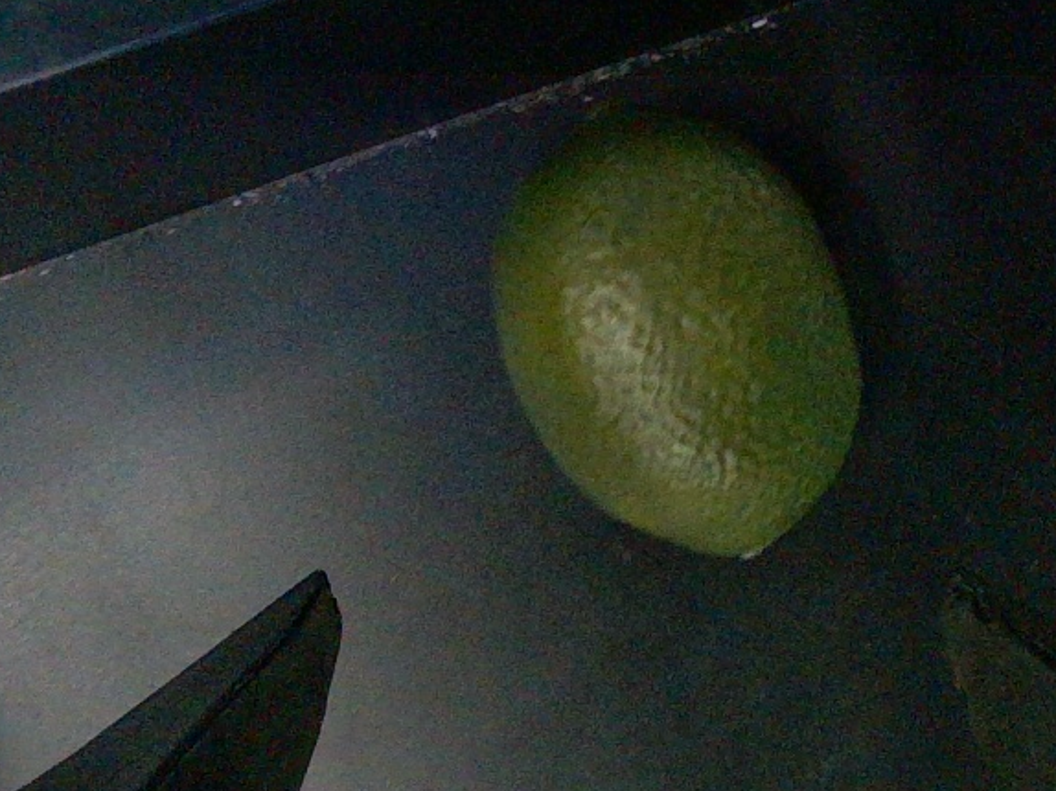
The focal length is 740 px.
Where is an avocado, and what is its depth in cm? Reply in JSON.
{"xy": [676, 337], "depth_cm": 11.4}
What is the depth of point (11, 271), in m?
0.155
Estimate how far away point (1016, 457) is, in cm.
17.3
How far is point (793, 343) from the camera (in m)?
0.119
